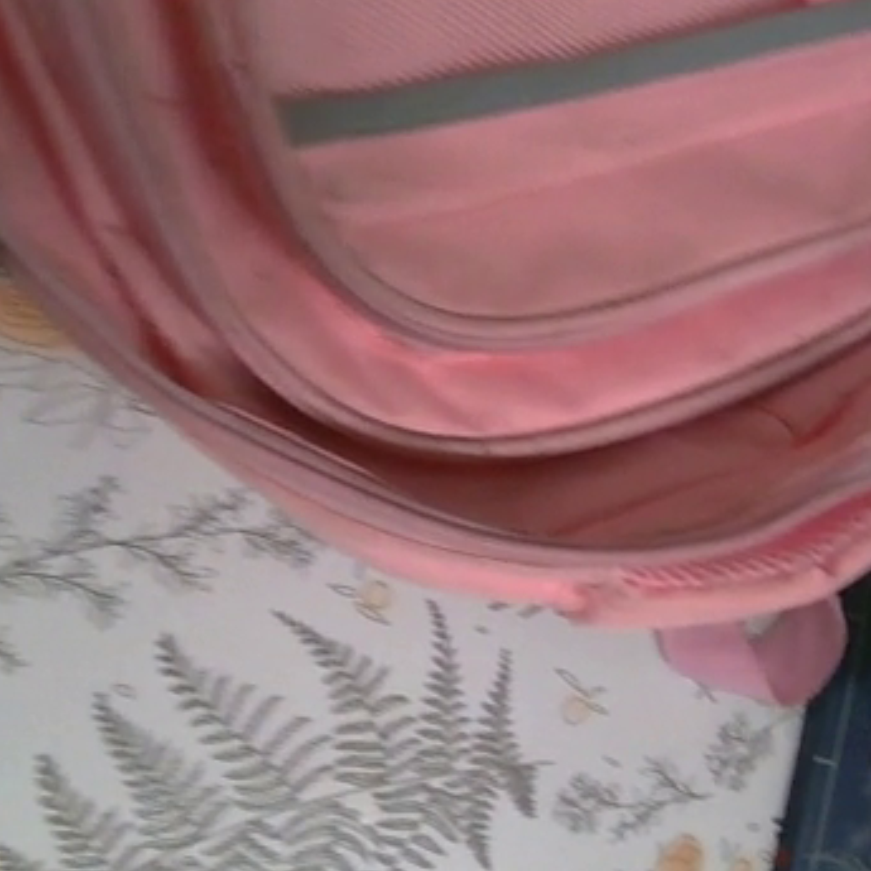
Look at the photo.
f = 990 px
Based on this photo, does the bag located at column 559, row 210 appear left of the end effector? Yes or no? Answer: No
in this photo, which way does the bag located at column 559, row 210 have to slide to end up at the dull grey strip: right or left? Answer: left
